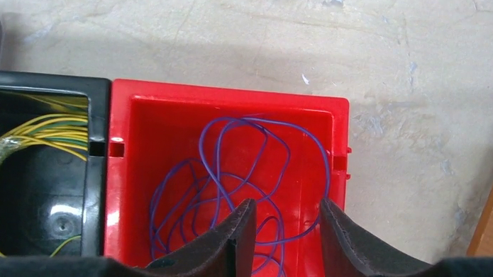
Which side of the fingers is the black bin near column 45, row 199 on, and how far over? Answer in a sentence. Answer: In the left-right direction, the black bin is displaced from the claw by 17.0 cm to the left.
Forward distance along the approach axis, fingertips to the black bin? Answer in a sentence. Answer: Along where the gripper points, the separation between its tips and the black bin is 3.7 cm.
